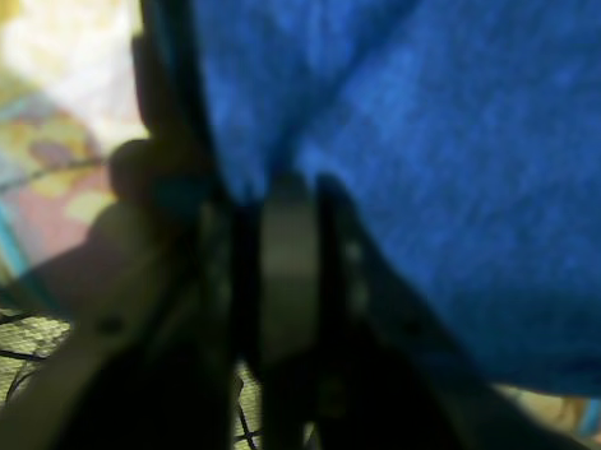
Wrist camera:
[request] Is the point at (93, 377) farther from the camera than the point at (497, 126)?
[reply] nope
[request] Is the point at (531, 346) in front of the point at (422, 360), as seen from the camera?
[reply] nope
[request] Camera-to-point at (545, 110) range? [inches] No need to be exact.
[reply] About 5in from the camera.
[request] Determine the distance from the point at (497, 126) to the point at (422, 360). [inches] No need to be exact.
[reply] It comes to 3in.
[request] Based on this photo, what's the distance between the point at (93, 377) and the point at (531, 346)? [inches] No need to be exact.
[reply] Looks like 4in.
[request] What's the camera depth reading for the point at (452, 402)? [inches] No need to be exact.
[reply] It's 3in away.
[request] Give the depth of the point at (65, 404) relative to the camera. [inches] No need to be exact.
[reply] The point at (65, 404) sits about 3in away.
